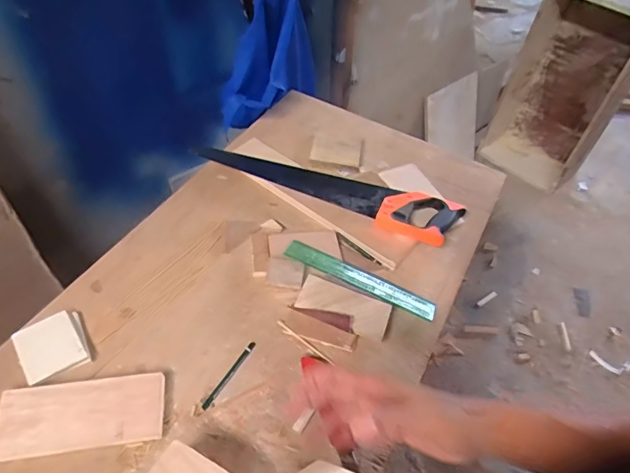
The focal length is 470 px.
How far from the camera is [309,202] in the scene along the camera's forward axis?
2.766 ft

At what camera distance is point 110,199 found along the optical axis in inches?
42.79

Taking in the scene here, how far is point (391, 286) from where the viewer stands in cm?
75.2

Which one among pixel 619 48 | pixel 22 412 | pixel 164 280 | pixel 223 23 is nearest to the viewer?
pixel 22 412

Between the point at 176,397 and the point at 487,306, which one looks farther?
the point at 487,306

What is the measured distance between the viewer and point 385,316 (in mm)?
710

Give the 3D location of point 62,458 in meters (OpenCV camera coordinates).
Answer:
(-0.303, 0.267, 0.561)

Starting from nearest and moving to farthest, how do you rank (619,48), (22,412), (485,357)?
(22,412), (485,357), (619,48)

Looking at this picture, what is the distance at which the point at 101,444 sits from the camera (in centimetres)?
56.1

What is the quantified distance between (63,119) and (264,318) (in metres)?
0.595

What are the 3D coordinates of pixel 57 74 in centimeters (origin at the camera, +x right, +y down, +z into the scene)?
(-48.3, -30.4, 87.5)

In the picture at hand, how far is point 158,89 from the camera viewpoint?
41.04 inches

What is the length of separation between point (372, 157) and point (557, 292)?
1.175 meters

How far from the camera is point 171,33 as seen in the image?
38.59 inches

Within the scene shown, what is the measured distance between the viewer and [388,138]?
1.029 m

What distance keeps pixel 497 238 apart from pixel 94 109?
153.4 cm

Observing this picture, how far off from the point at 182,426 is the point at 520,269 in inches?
60.83

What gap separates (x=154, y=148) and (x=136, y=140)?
0.178 feet

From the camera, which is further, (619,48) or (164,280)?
(619,48)

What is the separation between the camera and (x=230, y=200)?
0.868 m

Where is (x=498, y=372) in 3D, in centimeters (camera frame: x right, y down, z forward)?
(60.0, 44.4, 152.6)

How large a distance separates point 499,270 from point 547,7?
3.264 feet

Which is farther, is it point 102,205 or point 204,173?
point 102,205
